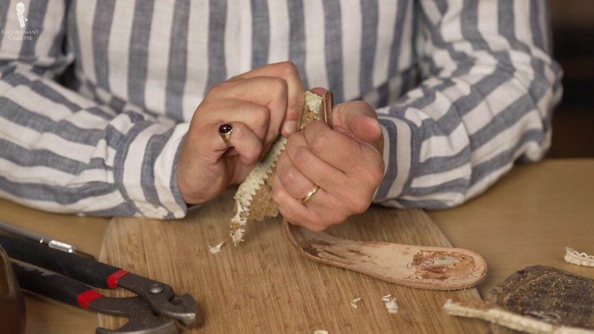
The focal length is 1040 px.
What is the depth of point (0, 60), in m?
0.868
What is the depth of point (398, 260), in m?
0.702
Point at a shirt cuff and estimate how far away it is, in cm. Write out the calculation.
Location: (151, 169)
Endpoints: (149, 121), (154, 217)
Size in pixels = sqrt((154 - 149)**2 + (217 - 121)**2) = 96 px
True size ~ 7.3 cm
Depth = focal length * true size / size in pixels = 1040 * 7.3 / 96 = 79.1 cm
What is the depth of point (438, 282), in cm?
67.6
